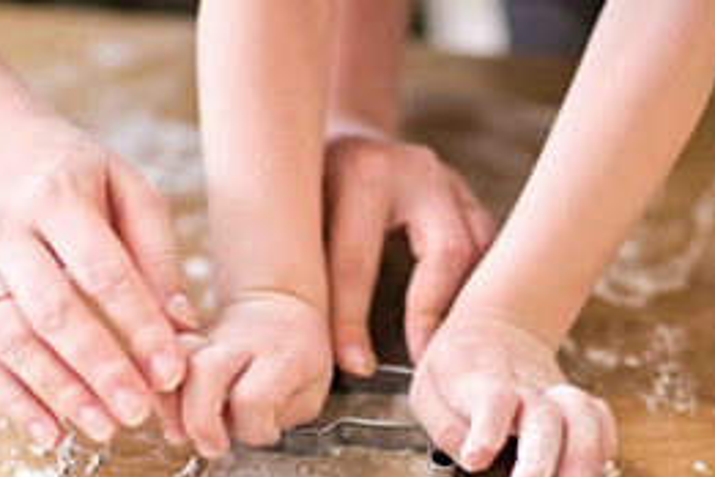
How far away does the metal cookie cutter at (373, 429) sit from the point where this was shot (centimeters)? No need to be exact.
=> 73 centimeters or so.
